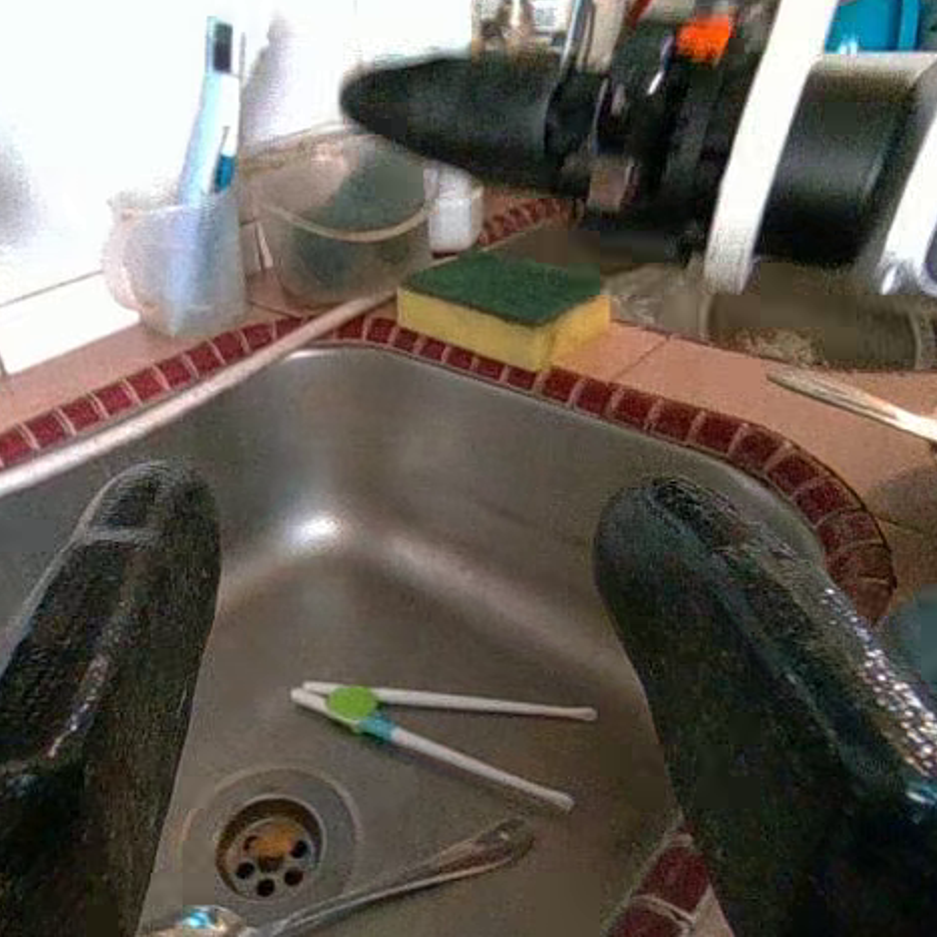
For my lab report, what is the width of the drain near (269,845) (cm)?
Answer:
5.0 cm
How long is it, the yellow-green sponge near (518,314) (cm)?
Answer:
11.4 cm
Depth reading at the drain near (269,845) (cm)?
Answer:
39.1 cm
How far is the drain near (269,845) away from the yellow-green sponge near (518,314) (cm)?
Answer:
28.9 cm
